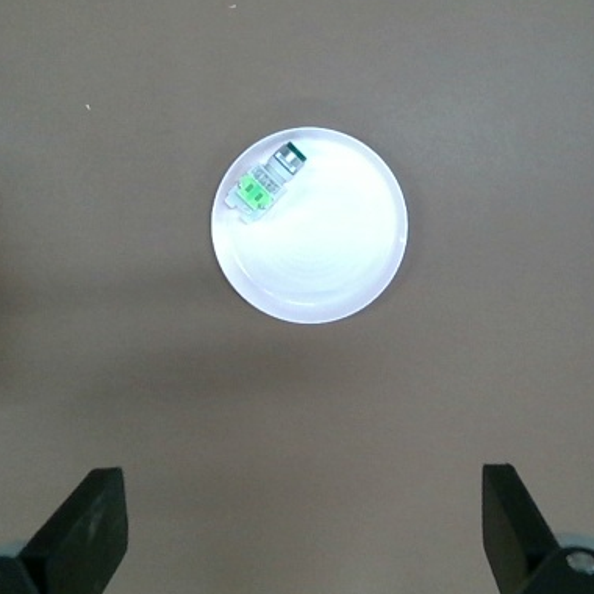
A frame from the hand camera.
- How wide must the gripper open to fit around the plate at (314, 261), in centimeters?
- 18.4 cm
